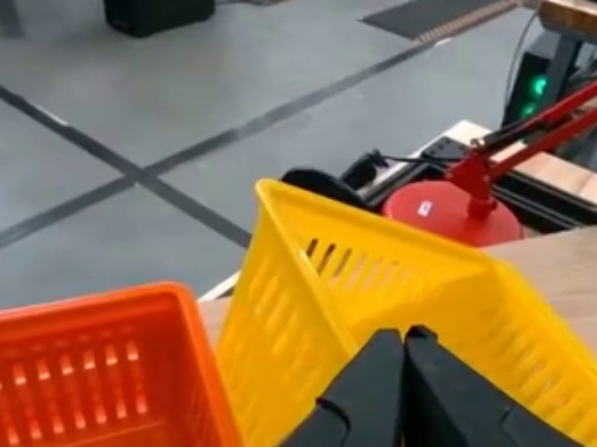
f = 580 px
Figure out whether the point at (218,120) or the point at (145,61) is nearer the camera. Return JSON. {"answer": "point at (218,120)"}
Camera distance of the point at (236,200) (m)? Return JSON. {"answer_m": 1.98}
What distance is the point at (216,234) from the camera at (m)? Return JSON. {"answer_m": 1.83}
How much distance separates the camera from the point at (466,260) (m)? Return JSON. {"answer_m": 0.23}
